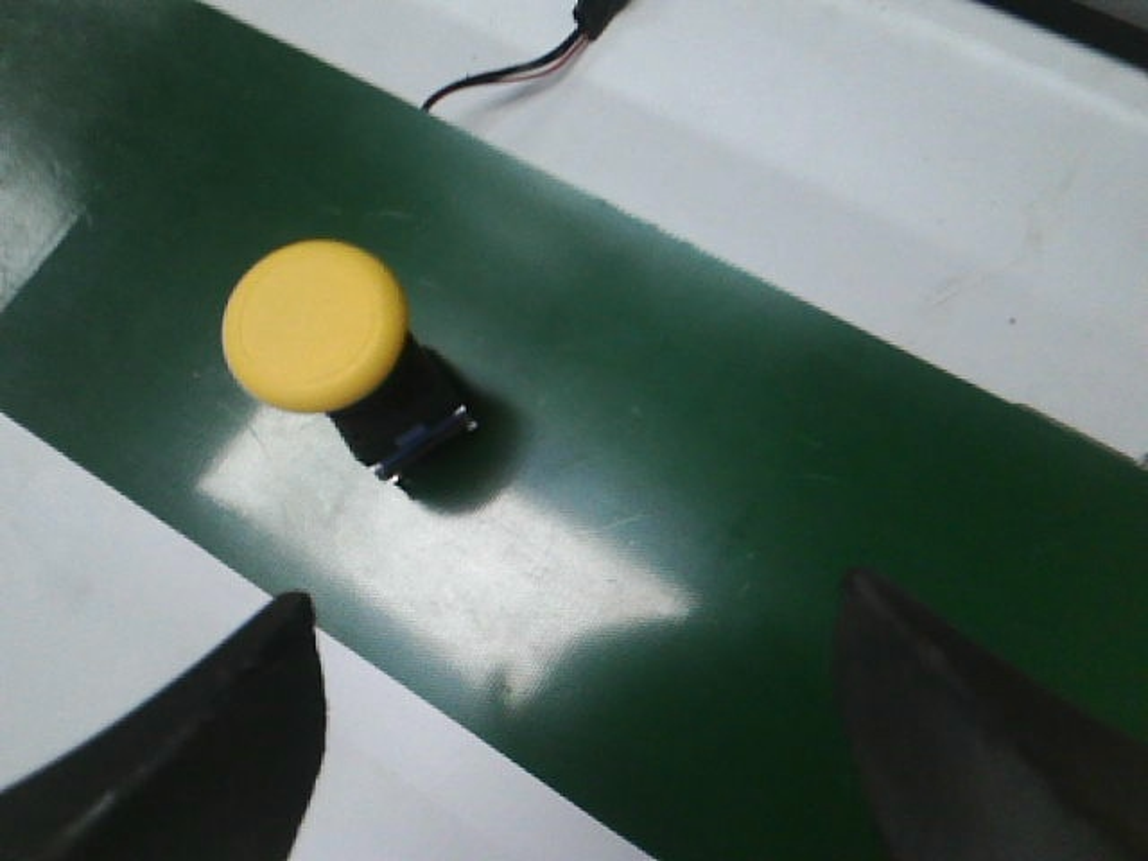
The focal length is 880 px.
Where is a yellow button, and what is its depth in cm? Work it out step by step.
Location: (316, 314)
Edge pixels: (223, 326), (406, 326)
Apparent size = 406 - 223 = 183 px
Actual size ≈ 3.6 cm
Distance from the camera = focal length × actual size / apparent size = 880 × 3.6 / 183 = 17.3 cm
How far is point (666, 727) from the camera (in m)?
0.222
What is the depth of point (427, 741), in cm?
29.3
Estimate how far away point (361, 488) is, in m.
0.245
